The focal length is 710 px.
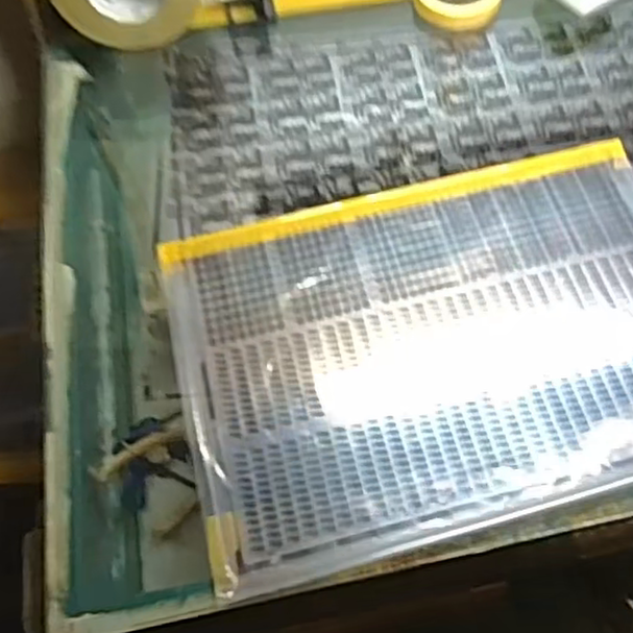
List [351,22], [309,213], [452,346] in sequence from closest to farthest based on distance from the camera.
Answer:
[452,346]
[309,213]
[351,22]

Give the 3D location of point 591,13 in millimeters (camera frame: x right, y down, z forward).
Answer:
(315, -347, 801)

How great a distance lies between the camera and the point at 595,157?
2.282 ft

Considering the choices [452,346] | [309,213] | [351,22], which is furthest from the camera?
[351,22]

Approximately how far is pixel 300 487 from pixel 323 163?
1.080 ft

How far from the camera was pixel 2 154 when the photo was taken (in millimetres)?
1010

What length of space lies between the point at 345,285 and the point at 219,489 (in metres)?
0.21

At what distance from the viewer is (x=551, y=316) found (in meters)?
0.61

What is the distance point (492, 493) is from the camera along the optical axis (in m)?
0.54

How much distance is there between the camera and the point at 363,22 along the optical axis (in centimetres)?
85.5

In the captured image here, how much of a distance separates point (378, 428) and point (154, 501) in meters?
0.29

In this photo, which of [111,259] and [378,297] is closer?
[378,297]

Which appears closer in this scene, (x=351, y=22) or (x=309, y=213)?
(x=309, y=213)

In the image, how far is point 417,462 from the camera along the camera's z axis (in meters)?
0.56

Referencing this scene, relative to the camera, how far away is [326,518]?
540mm

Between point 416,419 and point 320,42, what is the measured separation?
45.8 centimetres

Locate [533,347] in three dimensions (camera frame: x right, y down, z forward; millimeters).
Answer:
(187, 27, 603)

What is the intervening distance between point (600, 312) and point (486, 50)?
33.9 cm

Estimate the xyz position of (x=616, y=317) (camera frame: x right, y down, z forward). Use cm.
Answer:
(26.5, 0.1, 61.3)

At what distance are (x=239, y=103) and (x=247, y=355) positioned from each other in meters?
0.30

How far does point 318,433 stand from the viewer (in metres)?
0.58

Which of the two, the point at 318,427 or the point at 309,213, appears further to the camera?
the point at 309,213

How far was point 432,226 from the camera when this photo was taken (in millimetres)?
669
